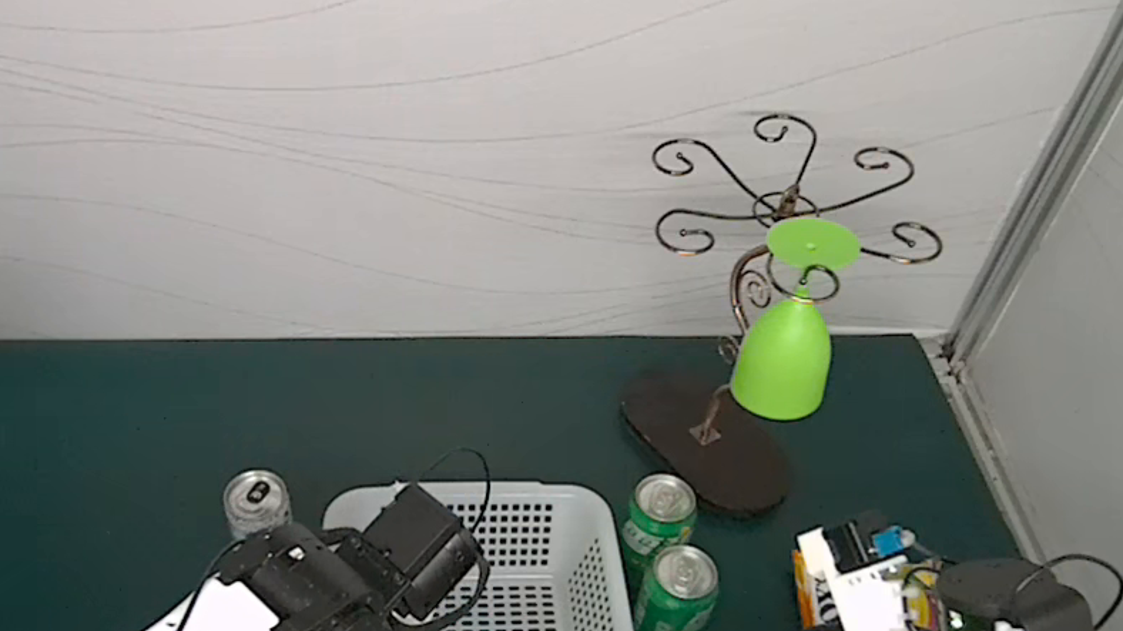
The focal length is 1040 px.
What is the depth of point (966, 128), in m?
1.067
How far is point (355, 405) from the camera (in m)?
1.166
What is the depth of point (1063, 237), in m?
1.119
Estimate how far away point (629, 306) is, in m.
1.252
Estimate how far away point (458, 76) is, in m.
1.019
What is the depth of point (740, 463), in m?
1.123
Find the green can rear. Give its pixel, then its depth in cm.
(663, 510), 96.0 cm
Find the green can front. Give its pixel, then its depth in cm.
(681, 583), 91.0 cm
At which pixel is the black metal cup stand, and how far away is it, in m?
(728, 447), 1.139 m
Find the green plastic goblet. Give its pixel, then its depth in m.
(781, 372), 0.940 m
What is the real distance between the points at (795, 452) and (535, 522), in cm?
34.2
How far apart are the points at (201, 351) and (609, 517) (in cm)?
53.2
